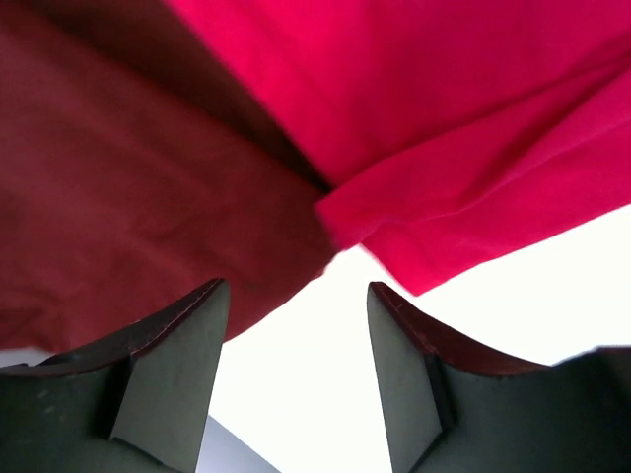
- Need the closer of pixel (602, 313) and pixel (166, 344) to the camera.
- pixel (166, 344)
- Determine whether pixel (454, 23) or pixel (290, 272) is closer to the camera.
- pixel (454, 23)
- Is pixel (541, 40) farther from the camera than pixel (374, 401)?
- no
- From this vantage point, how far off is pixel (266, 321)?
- about 28.1cm
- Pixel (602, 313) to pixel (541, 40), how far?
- about 14.4cm
